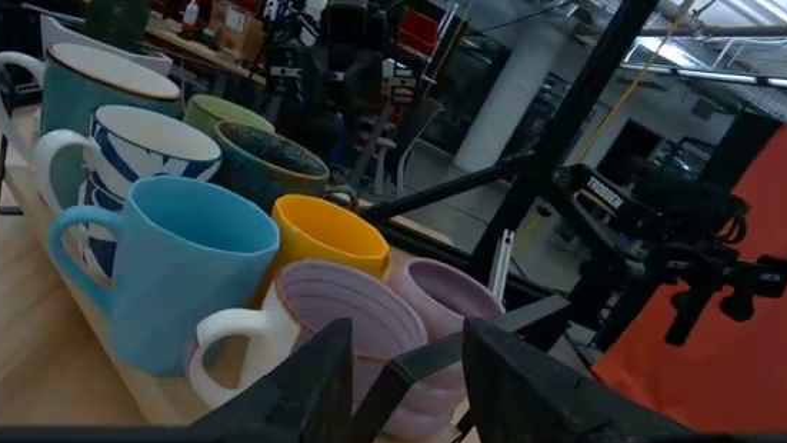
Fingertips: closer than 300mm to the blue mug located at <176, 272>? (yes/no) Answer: Yes
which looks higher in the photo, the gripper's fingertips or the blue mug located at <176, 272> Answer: The blue mug located at <176, 272>
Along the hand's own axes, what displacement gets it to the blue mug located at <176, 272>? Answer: 110mm left, 30mm down and 122mm forward
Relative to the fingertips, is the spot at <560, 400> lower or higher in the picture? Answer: Lower
